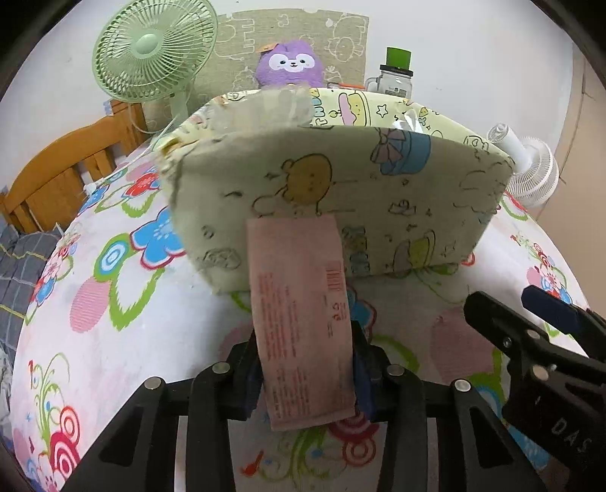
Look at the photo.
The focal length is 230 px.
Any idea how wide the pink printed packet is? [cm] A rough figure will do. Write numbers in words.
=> Four centimetres
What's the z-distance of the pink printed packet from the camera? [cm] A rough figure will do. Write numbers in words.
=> Nine centimetres
